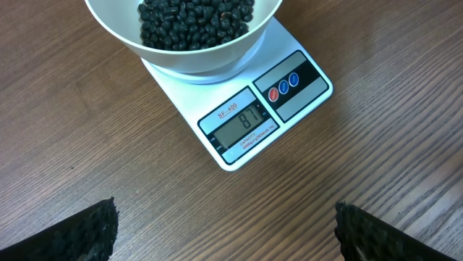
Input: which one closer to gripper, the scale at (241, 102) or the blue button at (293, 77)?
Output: scale
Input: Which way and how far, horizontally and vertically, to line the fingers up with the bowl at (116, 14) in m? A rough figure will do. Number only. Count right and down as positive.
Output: [-0.11, -0.07]
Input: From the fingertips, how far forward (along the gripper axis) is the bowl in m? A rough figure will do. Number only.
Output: 0.17
